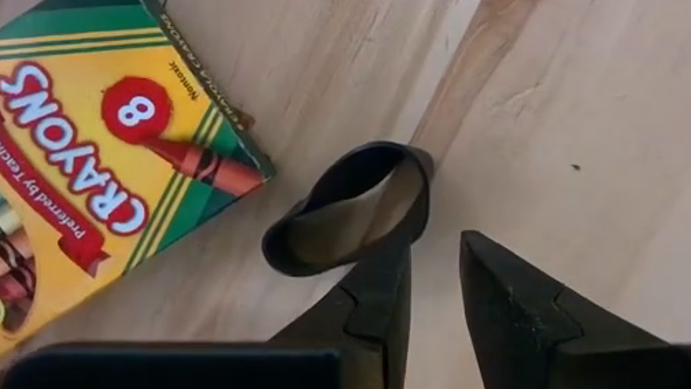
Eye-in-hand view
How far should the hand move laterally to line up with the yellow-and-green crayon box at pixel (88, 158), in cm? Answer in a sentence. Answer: The lateral shift required before the jaws line up with the yellow-and-green crayon box at pixel (88, 158) is 9.1 centimeters left.
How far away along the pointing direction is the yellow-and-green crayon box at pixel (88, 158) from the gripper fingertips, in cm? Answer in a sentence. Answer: The yellow-and-green crayon box at pixel (88, 158) lies ahead of the gripper tips, along the gripper axis, by 1.5 centimeters.
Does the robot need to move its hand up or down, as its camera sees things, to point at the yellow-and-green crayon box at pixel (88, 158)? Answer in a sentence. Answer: From the wrist cam's viewpoint, getting the tool on the yellow-and-green crayon box at pixel (88, 158) means going up.
